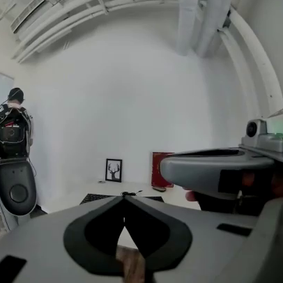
[INFO] the point at (78, 122) → the keyboard at (95, 196) length: 822 mm.
[INFO] distance from camera to the keyboard at (95, 196): 544 mm.
[INFO] the point at (78, 122) camera distance: 995 mm.
